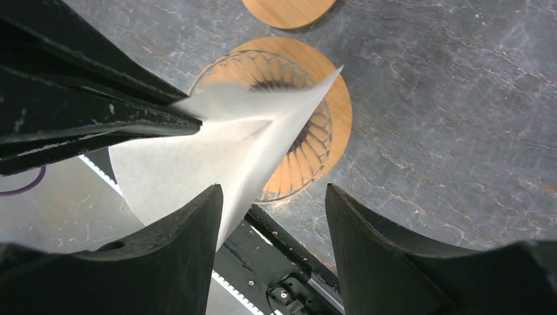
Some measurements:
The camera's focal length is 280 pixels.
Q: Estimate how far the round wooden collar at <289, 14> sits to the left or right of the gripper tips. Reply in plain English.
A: Lining my fingers up with the round wooden collar at <289, 14> takes a sideways move of 1.7 centimeters right.
